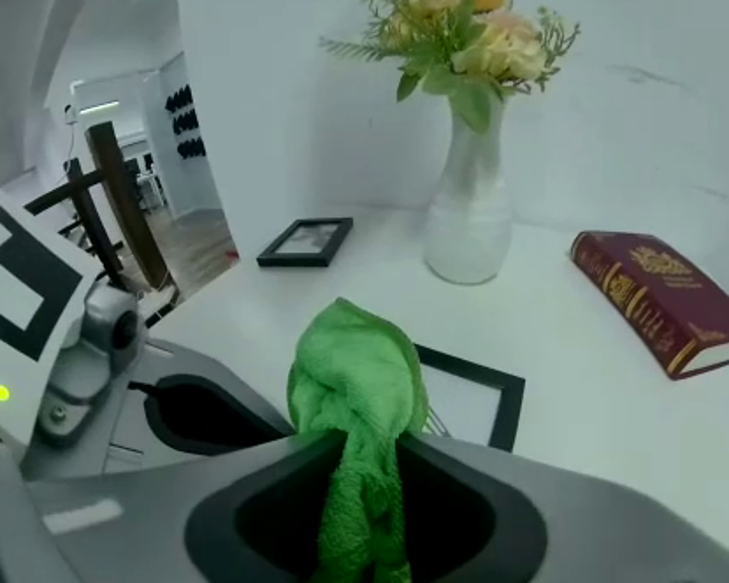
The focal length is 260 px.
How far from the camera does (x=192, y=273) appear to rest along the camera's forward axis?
2.134 meters

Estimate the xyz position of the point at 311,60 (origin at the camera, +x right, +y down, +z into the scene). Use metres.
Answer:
(-0.107, -0.459, 0.429)

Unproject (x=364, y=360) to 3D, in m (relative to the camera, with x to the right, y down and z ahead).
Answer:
(0.000, 0.031, 0.115)

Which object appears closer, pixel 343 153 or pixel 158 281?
pixel 343 153

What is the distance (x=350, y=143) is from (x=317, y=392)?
51.8 cm

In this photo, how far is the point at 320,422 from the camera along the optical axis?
0.109 meters

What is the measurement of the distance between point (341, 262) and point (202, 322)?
0.198 metres

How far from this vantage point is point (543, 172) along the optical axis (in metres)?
0.374

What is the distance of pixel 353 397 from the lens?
10.2cm

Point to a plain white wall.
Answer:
[687, 53]

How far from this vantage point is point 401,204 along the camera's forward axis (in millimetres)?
524

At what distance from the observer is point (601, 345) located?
20.0 centimetres

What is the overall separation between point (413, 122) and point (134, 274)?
109.83 inches

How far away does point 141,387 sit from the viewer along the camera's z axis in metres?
0.101

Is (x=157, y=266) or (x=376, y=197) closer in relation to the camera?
(x=376, y=197)

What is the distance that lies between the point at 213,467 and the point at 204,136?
2.911 feet

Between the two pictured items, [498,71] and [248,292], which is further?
[248,292]

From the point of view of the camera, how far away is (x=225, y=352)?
250mm
